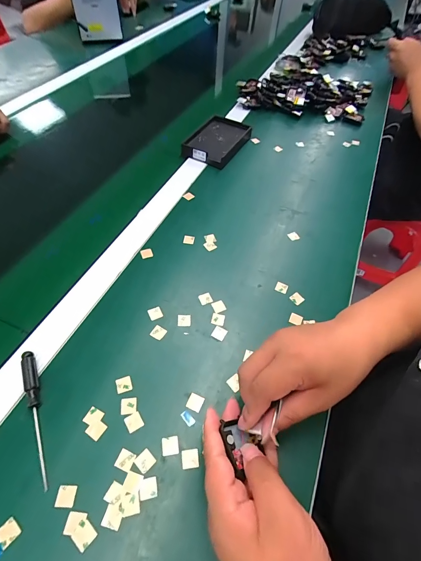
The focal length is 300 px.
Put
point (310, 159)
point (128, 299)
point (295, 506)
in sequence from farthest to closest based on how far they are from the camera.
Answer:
point (310, 159) → point (128, 299) → point (295, 506)

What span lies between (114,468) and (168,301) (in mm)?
186

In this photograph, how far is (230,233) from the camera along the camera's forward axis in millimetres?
460

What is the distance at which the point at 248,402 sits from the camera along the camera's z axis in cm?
26.1

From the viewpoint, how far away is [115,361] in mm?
335

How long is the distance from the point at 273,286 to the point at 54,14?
1.063 meters

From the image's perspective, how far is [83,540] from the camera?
0.247 metres

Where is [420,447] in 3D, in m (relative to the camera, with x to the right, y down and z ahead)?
(0.165, 0.131, 0.234)

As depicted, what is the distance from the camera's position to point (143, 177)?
52.9 cm

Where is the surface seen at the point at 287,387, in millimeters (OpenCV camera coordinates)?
(63, 88, 245)

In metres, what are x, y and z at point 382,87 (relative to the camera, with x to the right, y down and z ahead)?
(0.492, -0.550, 0.853)

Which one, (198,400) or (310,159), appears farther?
(310,159)

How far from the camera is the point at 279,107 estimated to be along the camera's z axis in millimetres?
704

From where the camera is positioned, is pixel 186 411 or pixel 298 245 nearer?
pixel 186 411

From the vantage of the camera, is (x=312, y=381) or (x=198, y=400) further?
(x=198, y=400)

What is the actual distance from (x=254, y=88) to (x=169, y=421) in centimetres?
76.7

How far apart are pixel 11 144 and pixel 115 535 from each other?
2.226ft

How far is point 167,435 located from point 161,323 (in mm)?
124

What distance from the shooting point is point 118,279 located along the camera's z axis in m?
0.401

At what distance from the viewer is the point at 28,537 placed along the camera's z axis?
246 mm

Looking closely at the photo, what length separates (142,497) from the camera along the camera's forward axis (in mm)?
266

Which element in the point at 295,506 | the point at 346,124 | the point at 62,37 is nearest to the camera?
the point at 295,506

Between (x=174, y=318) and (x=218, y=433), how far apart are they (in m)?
0.151
